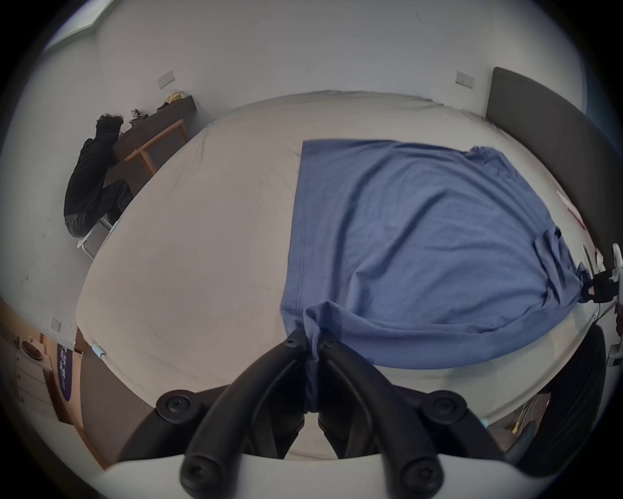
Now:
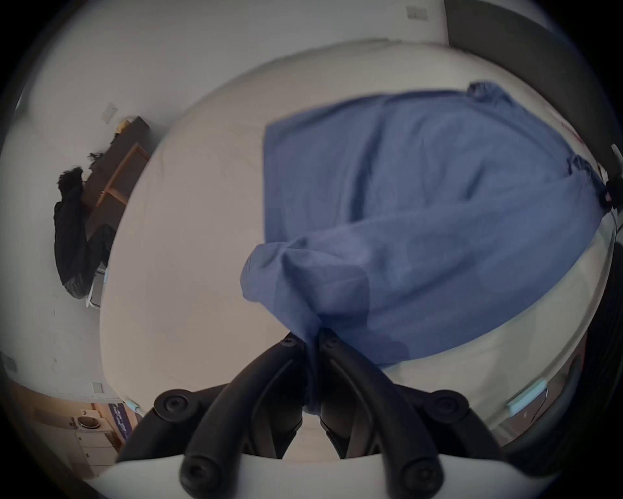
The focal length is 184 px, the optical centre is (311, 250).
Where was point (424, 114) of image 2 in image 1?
[434, 184]
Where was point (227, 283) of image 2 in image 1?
[240, 268]
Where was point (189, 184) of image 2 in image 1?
[226, 180]
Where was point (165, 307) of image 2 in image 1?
[173, 272]
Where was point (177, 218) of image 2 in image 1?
[208, 204]
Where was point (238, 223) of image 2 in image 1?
[264, 227]
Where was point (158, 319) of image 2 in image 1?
[161, 280]
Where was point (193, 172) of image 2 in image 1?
[232, 171]
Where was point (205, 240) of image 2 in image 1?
[231, 231]
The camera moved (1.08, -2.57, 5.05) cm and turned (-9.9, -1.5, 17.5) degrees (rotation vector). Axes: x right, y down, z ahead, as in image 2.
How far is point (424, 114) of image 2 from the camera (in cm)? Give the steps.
Same point in image 1: (434, 184)
Lens distortion: too large to triangulate
Estimated depth ~ 19.5 cm
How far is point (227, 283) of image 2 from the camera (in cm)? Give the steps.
Same point in image 1: (240, 268)
Lens distortion: too large to triangulate
Estimated depth ~ 18.8 cm
